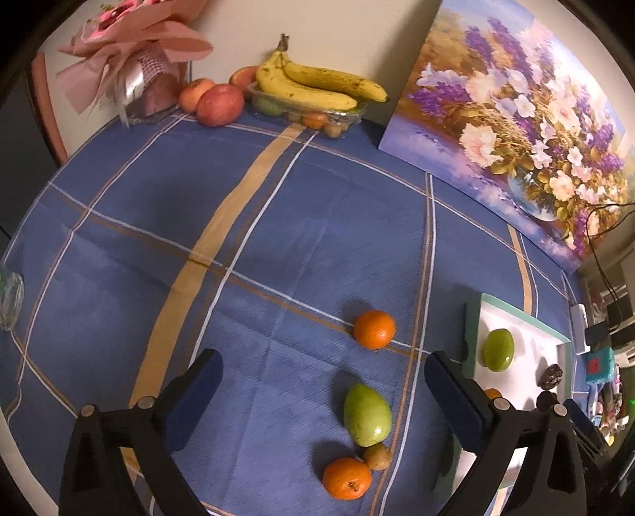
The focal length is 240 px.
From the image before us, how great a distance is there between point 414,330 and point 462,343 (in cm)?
6.9

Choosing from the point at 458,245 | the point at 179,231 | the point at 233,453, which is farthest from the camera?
the point at 458,245

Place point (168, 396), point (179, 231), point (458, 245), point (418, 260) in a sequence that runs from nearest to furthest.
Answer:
1. point (168, 396)
2. point (179, 231)
3. point (418, 260)
4. point (458, 245)

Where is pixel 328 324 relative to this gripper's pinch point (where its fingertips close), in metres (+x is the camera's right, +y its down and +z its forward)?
(0.007, 0.006, 0.085)

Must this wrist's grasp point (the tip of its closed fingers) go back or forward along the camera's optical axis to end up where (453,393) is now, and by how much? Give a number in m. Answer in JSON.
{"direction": "back", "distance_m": 0.053}

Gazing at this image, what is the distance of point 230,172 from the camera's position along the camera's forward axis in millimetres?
264

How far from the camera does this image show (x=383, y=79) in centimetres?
31.1

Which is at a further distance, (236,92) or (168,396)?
(236,92)

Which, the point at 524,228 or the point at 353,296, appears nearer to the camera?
the point at 353,296

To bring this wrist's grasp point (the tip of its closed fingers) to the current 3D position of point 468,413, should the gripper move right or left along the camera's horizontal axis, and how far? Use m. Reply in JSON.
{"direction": "right", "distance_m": 0.053}

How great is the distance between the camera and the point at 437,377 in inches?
3.62

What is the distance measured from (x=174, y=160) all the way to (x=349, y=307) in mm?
294

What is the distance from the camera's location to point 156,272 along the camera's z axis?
0.196 meters

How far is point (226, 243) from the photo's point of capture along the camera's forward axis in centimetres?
22.5

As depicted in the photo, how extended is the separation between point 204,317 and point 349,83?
1.210 feet

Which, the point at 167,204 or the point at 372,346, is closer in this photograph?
the point at 372,346

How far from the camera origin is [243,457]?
0.151 meters

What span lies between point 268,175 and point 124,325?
0.231m

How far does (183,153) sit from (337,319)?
299 millimetres

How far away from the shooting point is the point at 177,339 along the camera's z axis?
179 mm

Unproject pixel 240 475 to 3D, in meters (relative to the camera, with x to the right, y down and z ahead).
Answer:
(-0.066, 0.161, 0.143)

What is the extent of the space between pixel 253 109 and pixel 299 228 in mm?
258

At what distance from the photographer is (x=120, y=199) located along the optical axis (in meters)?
0.217

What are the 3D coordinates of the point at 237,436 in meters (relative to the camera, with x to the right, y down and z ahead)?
(-0.067, 0.126, 0.158)

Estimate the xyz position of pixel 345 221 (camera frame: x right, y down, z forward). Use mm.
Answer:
(27, -64, 266)

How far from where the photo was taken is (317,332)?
0.210 meters

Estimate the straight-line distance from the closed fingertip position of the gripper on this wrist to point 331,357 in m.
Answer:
0.081
